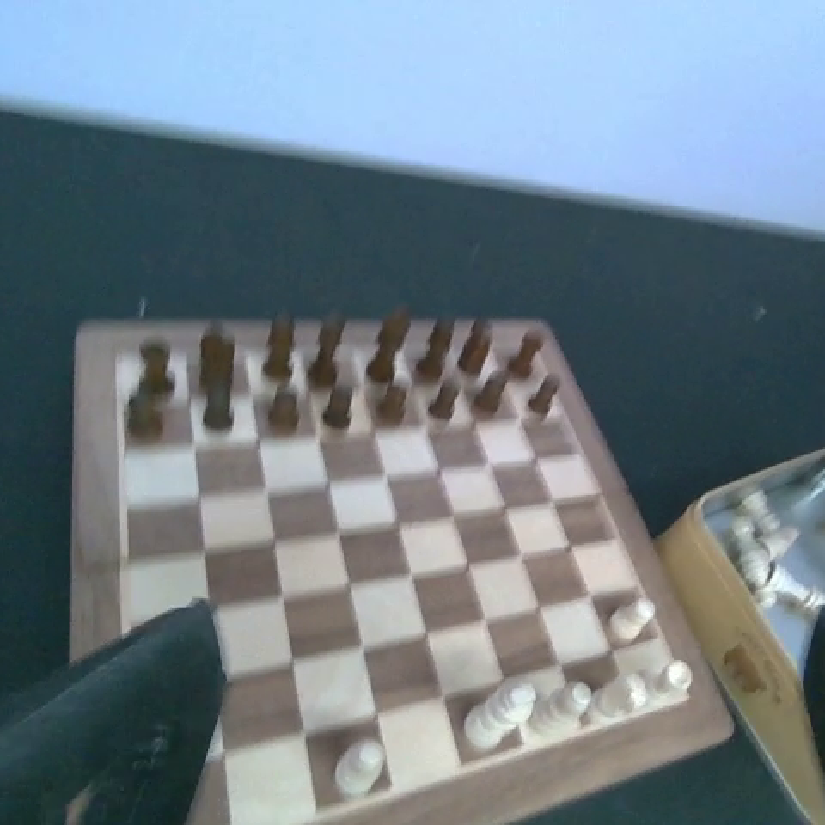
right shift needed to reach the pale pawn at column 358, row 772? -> No.
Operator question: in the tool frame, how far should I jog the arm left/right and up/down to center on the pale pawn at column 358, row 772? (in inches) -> 2.5 inches left / 6.8 inches down.
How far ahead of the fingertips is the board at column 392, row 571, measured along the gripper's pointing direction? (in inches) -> 7.5 inches.
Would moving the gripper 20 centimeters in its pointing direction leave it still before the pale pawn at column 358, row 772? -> No.
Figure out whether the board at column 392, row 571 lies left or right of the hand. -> Left.
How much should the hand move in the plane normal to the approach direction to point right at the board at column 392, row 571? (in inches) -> 2.4 inches left / 5.5 inches down.
